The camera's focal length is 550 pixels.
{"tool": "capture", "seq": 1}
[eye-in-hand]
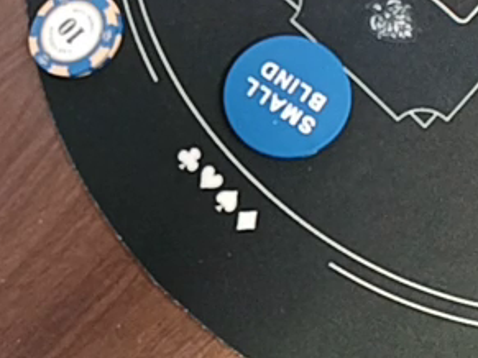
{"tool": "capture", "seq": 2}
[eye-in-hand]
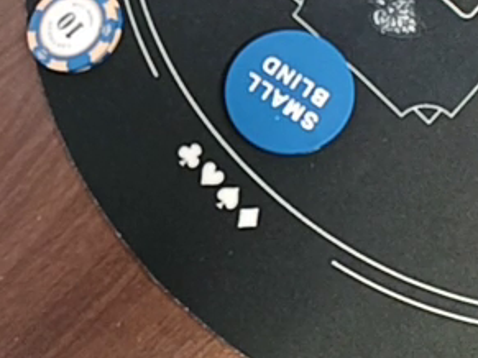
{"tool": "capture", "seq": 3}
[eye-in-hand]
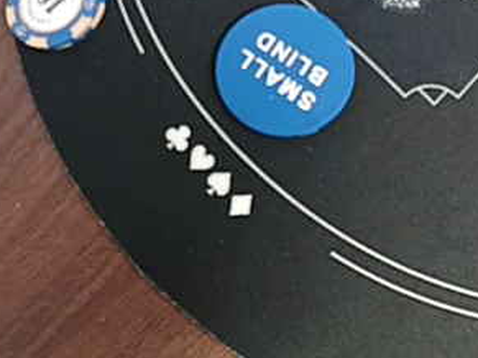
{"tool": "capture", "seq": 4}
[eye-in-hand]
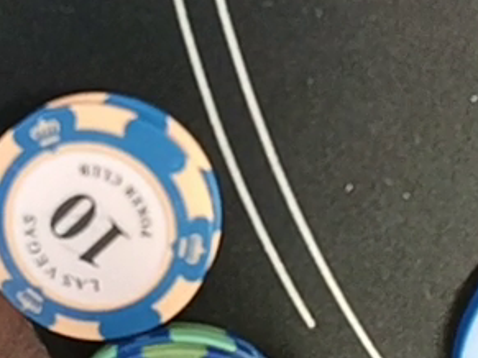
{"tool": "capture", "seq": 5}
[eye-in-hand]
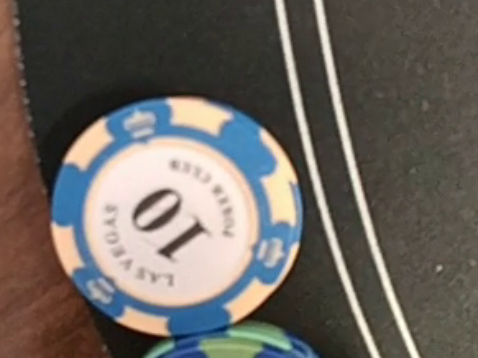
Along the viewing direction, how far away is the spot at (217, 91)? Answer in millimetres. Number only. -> 91
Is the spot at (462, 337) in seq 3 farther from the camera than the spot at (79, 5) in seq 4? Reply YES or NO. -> YES
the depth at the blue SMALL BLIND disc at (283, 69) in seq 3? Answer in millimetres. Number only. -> 188
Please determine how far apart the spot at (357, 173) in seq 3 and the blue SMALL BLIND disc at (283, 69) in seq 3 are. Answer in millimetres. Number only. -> 44
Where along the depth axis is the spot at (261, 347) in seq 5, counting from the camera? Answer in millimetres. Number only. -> 90
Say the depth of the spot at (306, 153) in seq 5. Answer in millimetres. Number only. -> 92
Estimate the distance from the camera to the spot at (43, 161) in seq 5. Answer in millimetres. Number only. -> 94
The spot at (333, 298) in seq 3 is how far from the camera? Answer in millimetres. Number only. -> 182
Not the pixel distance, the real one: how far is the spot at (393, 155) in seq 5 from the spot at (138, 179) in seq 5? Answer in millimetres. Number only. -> 43
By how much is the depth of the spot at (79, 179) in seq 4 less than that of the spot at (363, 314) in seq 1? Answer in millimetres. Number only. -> 113
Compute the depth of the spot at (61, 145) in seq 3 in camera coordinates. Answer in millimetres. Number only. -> 197
